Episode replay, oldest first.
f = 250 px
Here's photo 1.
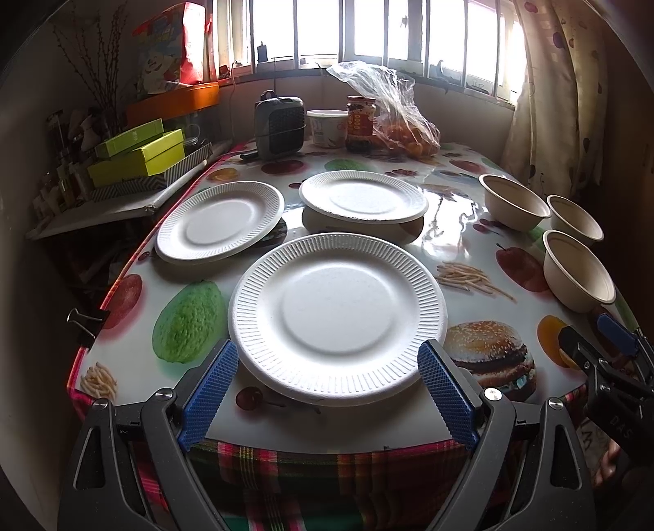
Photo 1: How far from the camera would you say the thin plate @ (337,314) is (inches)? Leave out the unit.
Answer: 7.8
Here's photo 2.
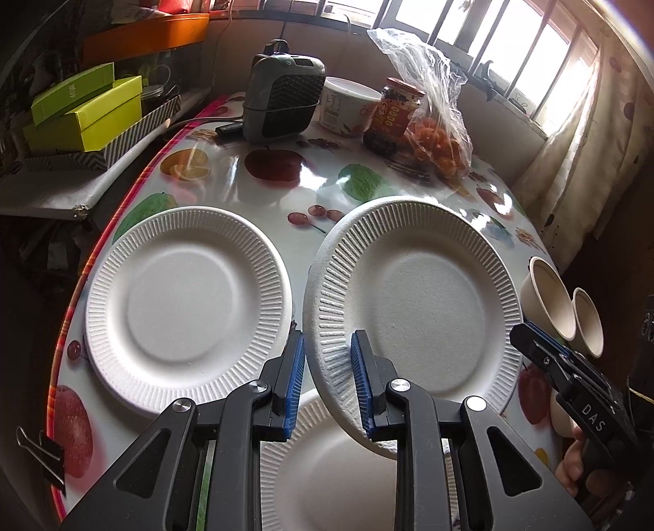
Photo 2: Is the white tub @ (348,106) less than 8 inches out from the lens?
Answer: no
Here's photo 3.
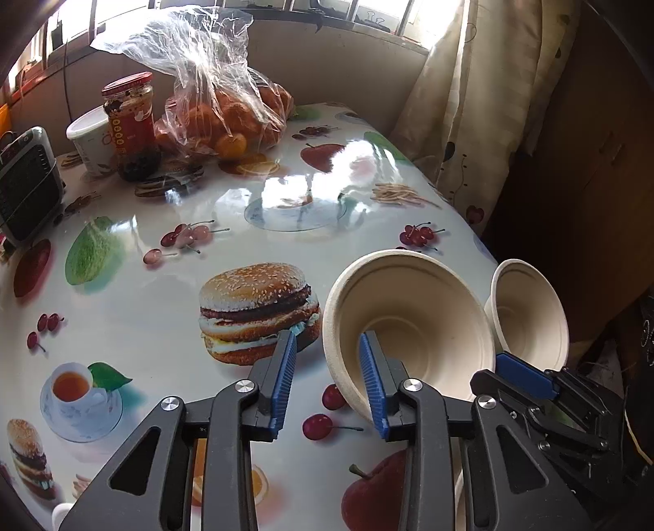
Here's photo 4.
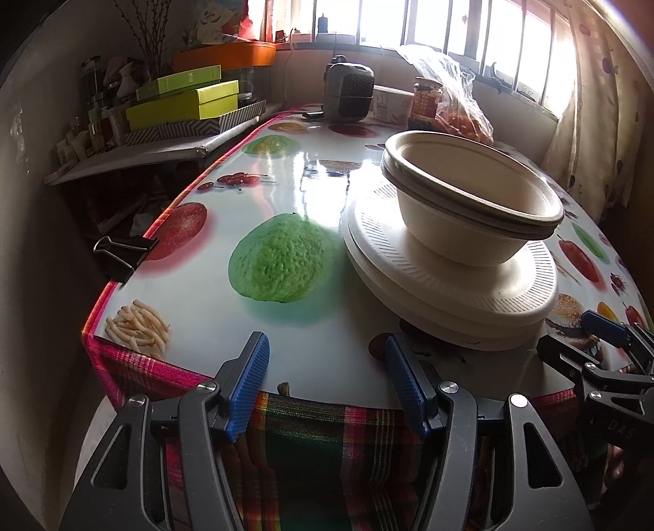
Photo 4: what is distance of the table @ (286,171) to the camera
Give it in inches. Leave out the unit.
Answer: 10.5
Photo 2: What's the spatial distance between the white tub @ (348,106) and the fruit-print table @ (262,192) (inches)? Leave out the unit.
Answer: 9.1
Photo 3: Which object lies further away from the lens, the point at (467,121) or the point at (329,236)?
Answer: point at (467,121)
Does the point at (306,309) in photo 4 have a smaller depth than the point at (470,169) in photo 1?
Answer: yes
